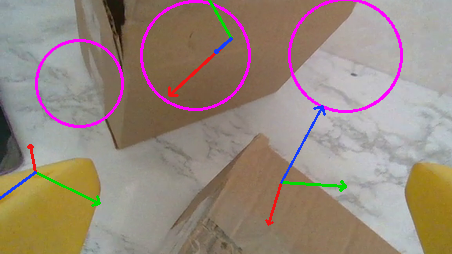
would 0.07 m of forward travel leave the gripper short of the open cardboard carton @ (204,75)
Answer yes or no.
yes
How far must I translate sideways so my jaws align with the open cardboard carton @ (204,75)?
0.043 m to the left
